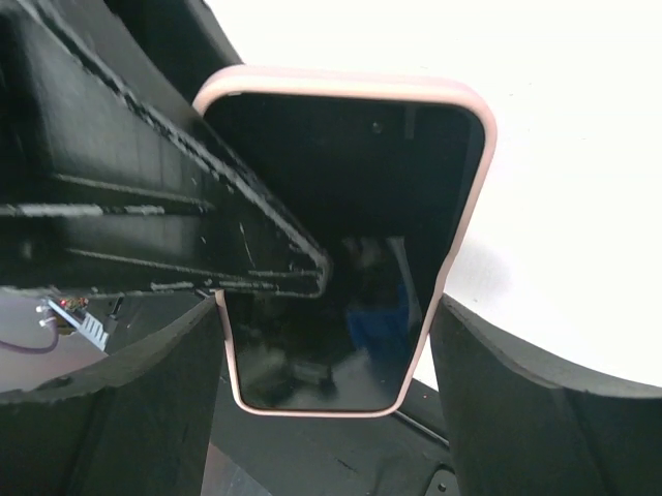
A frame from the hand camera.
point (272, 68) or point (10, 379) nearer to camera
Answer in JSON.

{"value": "point (272, 68)"}

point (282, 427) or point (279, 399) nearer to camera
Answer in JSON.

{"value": "point (279, 399)"}

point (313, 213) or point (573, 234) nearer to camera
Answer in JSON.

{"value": "point (313, 213)"}

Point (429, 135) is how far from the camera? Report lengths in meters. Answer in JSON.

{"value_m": 0.096}

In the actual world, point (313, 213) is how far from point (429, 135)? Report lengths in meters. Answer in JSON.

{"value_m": 0.036}

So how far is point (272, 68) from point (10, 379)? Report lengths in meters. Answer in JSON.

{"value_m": 0.716}

